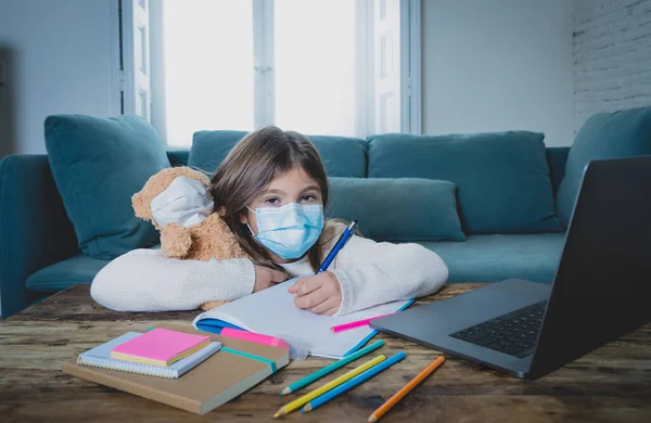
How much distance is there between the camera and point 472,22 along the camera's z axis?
147 inches

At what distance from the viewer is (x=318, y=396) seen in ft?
1.65

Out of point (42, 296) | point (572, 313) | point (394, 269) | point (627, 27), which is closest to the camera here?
point (572, 313)

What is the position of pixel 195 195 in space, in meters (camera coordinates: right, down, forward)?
(-0.23, -0.03, 1.01)

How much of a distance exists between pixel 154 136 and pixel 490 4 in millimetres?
2539

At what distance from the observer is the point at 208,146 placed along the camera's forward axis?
2.37 meters

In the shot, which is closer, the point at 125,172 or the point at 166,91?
the point at 125,172

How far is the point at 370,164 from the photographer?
2459 millimetres

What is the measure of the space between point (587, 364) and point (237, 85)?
337 cm

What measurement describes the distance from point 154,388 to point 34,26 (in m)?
3.62

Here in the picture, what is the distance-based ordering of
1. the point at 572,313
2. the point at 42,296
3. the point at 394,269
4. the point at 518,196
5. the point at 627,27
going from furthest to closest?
the point at 627,27
the point at 518,196
the point at 42,296
the point at 394,269
the point at 572,313

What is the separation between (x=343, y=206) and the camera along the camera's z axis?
2090mm

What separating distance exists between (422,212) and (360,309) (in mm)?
1345

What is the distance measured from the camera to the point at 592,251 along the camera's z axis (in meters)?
0.50

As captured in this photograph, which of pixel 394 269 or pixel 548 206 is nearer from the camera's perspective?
pixel 394 269

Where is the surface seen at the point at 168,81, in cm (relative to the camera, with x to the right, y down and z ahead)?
(-104, -86, 368)

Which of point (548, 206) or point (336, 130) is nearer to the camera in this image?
point (548, 206)

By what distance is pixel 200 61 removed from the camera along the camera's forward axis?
3.68 metres

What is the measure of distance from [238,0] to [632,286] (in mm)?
3503

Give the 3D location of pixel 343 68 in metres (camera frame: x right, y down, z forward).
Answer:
(0.12, -0.98, 3.82)

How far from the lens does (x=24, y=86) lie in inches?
137

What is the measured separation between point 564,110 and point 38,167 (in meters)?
3.33

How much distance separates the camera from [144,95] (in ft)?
11.5
